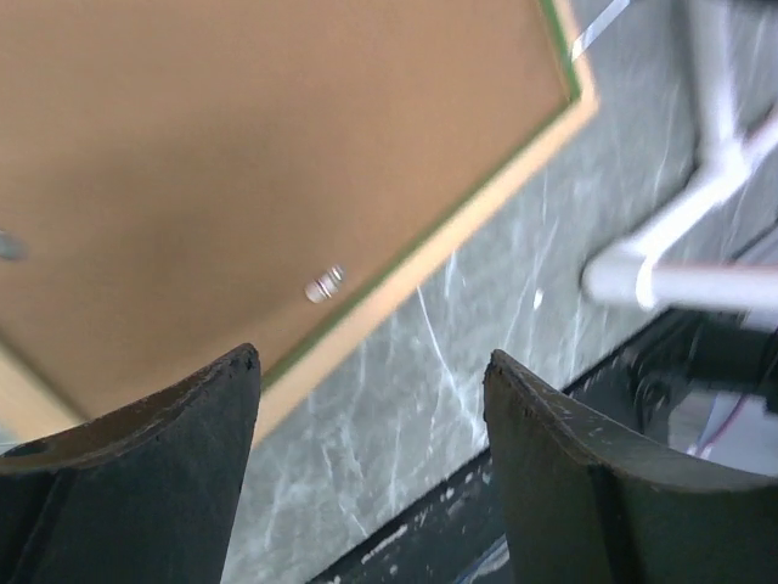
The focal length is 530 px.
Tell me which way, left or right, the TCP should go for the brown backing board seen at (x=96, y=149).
From what I can see, left.
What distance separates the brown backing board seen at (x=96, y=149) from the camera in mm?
Close to 173 mm.
